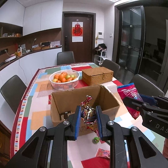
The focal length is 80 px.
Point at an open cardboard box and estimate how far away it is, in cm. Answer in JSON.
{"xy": [68, 102], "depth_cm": 35.6}
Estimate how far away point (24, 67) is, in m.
1.268
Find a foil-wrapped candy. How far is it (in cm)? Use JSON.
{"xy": [88, 114], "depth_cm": 11.0}
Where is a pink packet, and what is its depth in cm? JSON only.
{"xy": [103, 153], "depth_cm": 22.1}
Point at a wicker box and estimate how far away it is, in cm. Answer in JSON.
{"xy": [97, 76], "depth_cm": 61.5}
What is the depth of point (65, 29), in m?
1.773
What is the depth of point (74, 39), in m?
2.036
